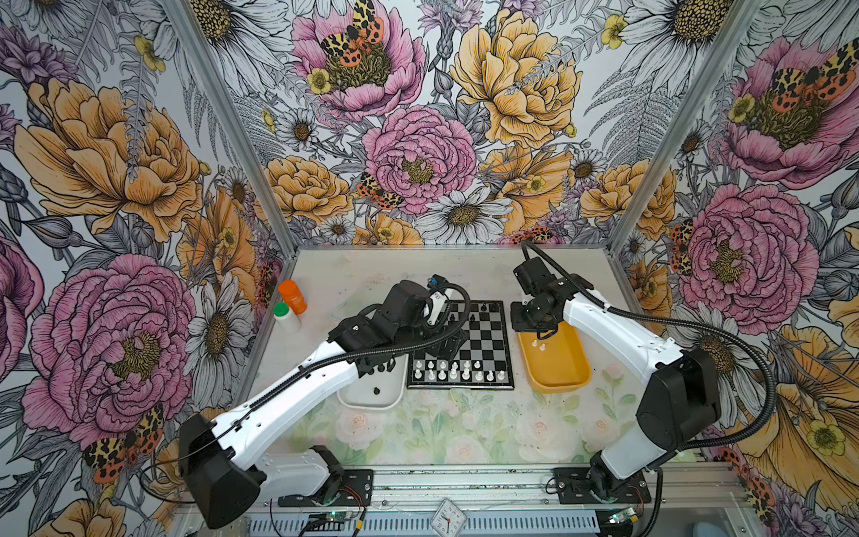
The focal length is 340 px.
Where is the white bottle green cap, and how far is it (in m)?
(289, 322), 0.971 m
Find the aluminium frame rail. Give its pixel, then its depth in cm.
(396, 488), 76.5 cm
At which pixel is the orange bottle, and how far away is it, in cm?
(292, 295), 100.3 cm
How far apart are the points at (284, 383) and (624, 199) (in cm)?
115.3
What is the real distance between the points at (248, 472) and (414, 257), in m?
0.861
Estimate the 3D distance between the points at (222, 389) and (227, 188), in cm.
53.1
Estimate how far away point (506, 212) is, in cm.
117.7
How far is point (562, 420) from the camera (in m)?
0.852
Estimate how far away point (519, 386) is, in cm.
90.5
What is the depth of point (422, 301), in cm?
55.8
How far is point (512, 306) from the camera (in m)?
0.793
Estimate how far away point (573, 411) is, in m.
0.866
